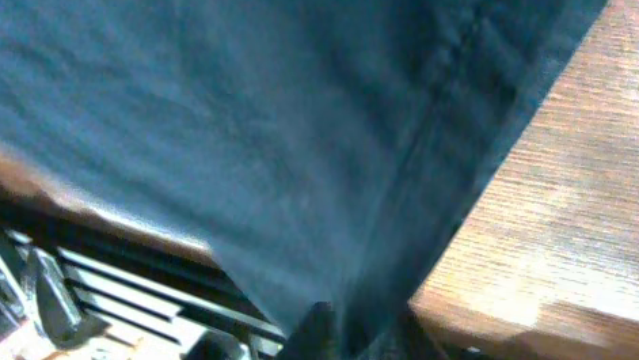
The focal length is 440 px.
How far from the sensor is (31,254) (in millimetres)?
268

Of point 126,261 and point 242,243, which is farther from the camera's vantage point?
point 126,261

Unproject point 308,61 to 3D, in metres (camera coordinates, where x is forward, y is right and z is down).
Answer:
(0.141, -0.003, -0.038)

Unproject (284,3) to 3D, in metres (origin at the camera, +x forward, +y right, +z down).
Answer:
(0.133, -0.010, -0.054)

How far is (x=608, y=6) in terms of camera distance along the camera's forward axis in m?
0.10

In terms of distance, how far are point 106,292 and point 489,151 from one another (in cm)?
23.3

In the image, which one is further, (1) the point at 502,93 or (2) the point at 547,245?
(2) the point at 547,245

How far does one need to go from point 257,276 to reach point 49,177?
5.43 inches

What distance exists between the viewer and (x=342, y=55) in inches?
5.27

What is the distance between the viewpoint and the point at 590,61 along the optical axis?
106 millimetres

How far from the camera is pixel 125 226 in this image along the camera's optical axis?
0.834 ft

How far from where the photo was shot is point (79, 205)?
0.27 metres

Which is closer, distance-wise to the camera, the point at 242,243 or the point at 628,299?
the point at 628,299

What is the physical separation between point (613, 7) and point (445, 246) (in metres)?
0.09

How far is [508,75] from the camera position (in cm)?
11.6

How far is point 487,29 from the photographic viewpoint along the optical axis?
0.11 metres

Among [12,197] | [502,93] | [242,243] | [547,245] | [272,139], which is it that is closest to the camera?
[502,93]

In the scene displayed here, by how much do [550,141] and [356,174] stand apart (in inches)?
2.56

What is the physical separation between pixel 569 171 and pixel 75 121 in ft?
0.70

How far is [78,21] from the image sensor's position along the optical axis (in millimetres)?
180

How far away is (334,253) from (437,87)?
86 mm

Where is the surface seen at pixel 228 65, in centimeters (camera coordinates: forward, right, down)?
(15.7, -3.2, -4.0)

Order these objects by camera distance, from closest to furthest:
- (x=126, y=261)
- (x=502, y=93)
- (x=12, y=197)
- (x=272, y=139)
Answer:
1. (x=502, y=93)
2. (x=272, y=139)
3. (x=126, y=261)
4. (x=12, y=197)
